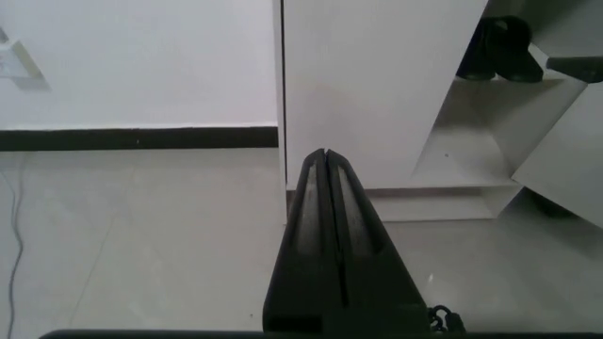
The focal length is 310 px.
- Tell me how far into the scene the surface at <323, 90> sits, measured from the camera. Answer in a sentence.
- The surface at <323, 90> is at a depth of 0.417 m.
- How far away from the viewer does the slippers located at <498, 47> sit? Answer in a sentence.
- The camera's distance to the slippers located at <498, 47> comes out to 0.467 m.
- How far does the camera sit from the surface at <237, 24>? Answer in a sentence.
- From the viewpoint of this photo, the surface at <237, 24> is 0.576 m away.
